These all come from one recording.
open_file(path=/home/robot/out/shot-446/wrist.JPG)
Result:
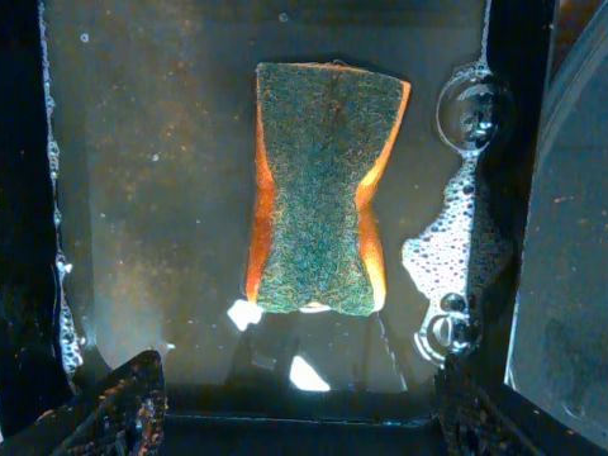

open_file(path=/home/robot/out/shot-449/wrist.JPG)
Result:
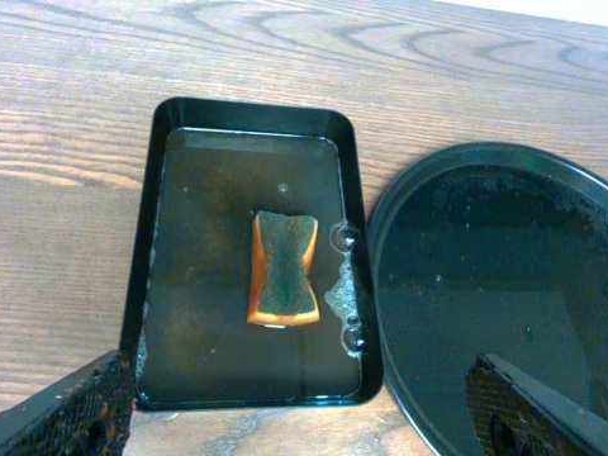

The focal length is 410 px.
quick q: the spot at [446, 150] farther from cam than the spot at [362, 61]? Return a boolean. False
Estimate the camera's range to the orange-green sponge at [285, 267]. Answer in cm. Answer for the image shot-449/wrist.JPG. 33.1 cm.
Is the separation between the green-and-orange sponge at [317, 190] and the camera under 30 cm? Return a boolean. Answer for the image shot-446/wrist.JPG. True
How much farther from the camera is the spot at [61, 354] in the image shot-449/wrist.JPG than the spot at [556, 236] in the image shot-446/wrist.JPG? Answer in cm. 13.4 cm.
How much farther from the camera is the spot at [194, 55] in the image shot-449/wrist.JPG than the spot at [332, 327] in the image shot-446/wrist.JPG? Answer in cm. 28.4 cm.
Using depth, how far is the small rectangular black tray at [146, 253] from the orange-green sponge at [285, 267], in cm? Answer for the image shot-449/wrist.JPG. 11.5 cm.
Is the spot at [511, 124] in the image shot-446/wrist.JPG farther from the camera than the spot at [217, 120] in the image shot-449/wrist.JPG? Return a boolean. False
